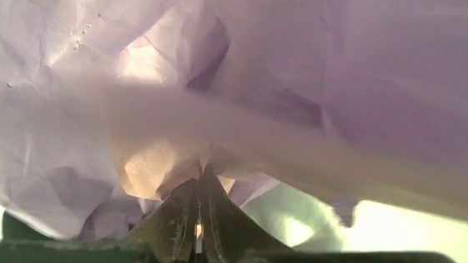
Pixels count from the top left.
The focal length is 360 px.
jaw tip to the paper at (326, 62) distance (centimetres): 8
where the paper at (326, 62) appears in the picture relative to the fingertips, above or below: above
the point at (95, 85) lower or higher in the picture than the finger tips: higher
